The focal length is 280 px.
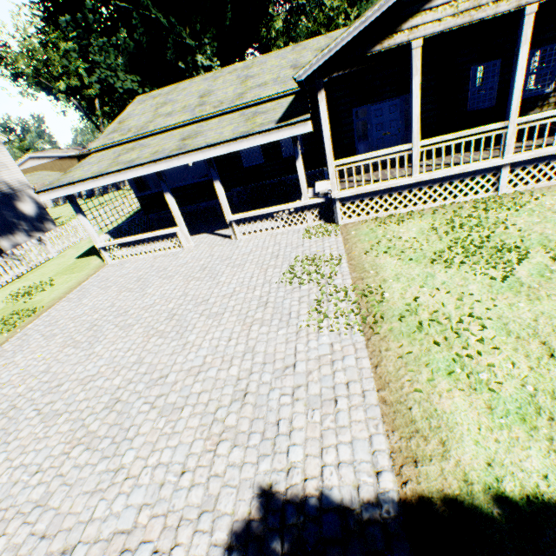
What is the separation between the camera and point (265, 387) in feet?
15.1

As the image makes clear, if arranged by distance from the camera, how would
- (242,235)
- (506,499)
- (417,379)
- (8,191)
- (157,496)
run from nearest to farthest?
(506,499) → (157,496) → (417,379) → (242,235) → (8,191)

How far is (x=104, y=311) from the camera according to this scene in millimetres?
8375

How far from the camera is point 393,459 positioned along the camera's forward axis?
3271mm

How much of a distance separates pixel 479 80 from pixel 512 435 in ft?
73.4

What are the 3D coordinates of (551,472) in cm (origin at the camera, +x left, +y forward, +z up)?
(-279, 284, -198)

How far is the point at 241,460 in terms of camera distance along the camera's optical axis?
3670 mm

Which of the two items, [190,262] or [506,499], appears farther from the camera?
[190,262]

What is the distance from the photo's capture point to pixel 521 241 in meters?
6.31

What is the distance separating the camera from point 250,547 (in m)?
2.89

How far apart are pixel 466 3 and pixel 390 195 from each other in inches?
215

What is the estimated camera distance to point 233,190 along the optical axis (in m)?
14.4

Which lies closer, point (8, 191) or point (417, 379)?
point (417, 379)

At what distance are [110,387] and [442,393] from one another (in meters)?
5.81

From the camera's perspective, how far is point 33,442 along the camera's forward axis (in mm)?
4754

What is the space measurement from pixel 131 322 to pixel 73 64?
3501cm

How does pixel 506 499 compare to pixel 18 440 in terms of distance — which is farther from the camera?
pixel 18 440

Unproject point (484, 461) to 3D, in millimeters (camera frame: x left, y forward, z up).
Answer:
(-2258, 3043, -2011)

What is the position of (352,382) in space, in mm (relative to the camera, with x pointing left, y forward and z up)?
(-1142, 4273, -1609)

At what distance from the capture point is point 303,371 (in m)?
4.68

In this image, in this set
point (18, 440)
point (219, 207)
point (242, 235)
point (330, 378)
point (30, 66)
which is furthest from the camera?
point (30, 66)

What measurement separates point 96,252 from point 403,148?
48.3 ft

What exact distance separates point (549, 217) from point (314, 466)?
26.8ft
